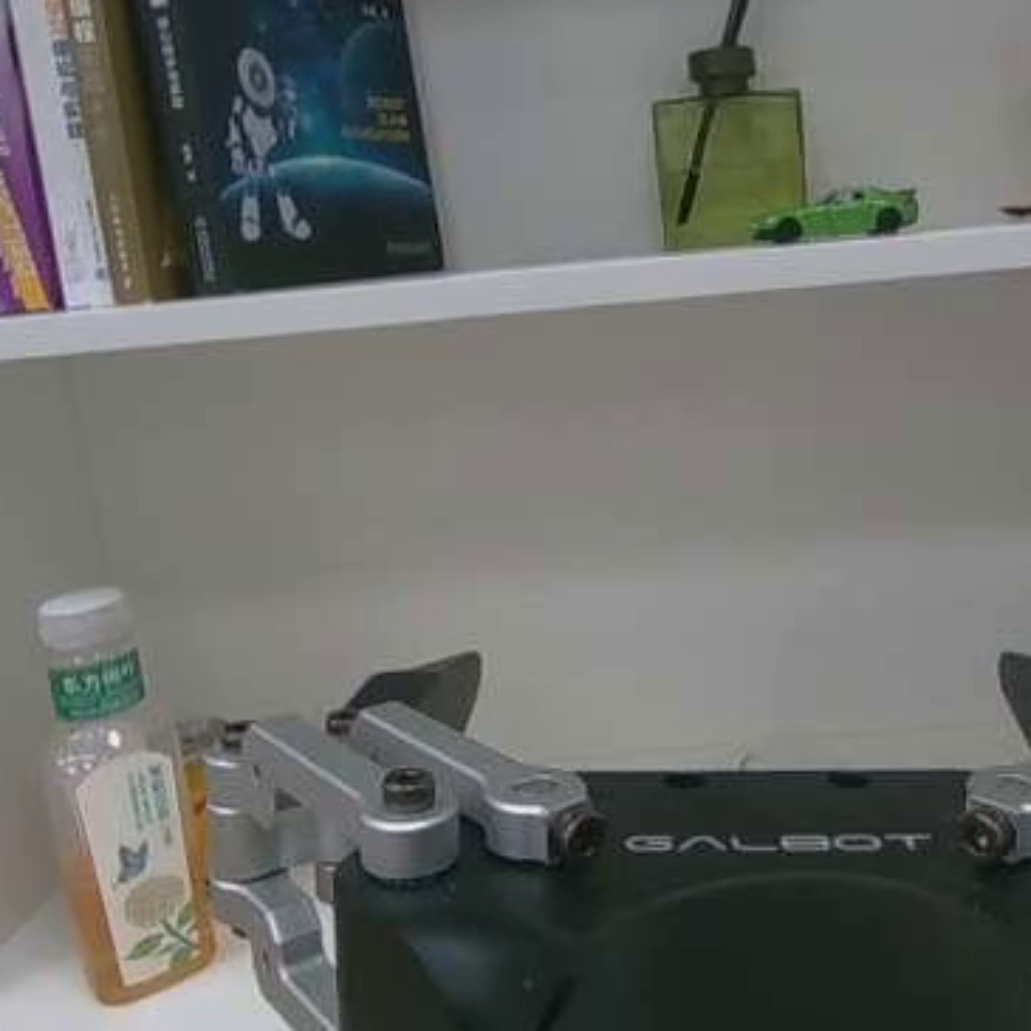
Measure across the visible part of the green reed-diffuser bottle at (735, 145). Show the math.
True span ≈ 8.7 cm
Endpoints: (656, 151), (802, 141)
Span in pixels = √((802 - 656)² + (151 - 141)²) = 146 px
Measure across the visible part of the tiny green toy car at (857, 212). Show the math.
True span ≈ 7.9 cm
Endpoints: (754, 223), (917, 206)
Span in pixels = √((917 - 754)² + (223 - 206)²) = 164 px
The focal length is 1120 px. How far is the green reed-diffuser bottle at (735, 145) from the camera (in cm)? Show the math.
Distance = focal length · true span / span in pixels = 1120 · 8.7 / 146 = 66.7 cm
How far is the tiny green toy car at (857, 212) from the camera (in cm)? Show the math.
Distance = focal length · true span / span in pixels = 1120 · 7.9 / 164 = 54.0 cm
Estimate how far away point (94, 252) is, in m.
0.531
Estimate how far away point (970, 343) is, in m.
0.721
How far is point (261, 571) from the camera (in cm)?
74.7
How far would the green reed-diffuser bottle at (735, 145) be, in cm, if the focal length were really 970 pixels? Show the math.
Distance = focal length · true span / span in pixels = 970 · 8.7 / 146 = 57.8 cm
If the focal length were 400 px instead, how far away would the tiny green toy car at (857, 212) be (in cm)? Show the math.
Distance = focal length · true span / span in pixels = 400 · 7.9 / 164 = 19.3 cm
